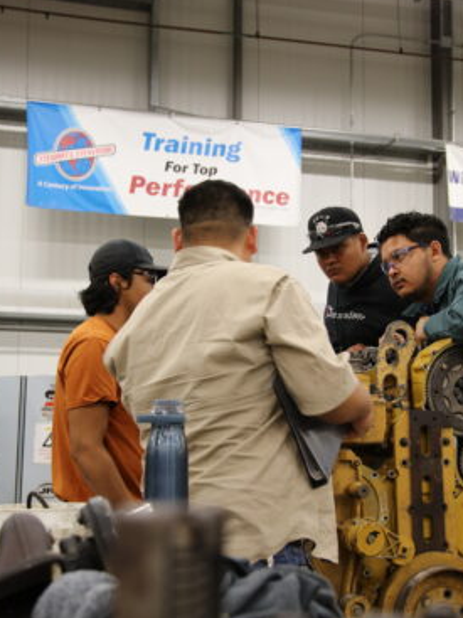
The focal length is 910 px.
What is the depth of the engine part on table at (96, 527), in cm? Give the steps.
Edges: (96, 497), (96, 570)
Actual size ≈ 10.5 cm
Size in the image = 570 − 497 = 73 px
Depth = focal length × actual size / size in the image = 910 × 10.5 / 73 = 130.9 cm
